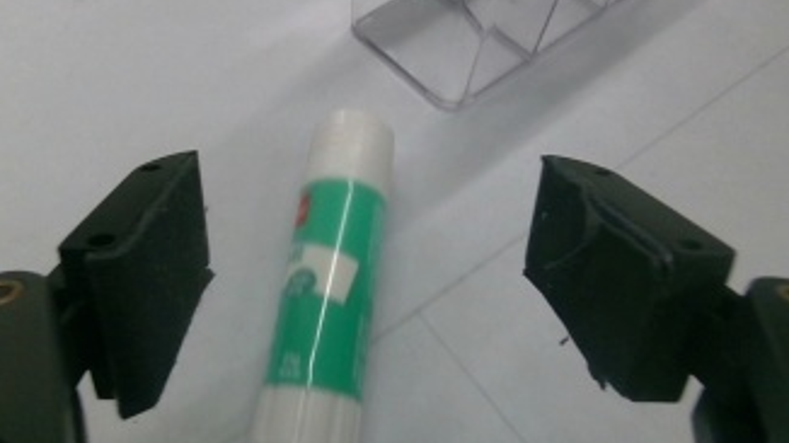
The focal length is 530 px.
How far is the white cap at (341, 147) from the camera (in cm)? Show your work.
Physical size ~ 2.3 cm
Edge pixels: (312, 142), (390, 157)
Apparent size = sqrt((390 - 312)**2 + (157 - 142)**2) = 79 px
Depth = focal length * physical size / apparent size = 530 * 2.3 / 79 = 15.4 cm
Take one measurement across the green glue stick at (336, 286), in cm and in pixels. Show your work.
Physical size ~ 2.2 cm
Edge pixels: (286, 281), (372, 291)
Apparent size = sqrt((372 - 286)**2 + (291 - 281)**2) = 87 px
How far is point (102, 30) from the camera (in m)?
0.21
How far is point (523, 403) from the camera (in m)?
0.14
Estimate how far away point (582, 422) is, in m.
0.14
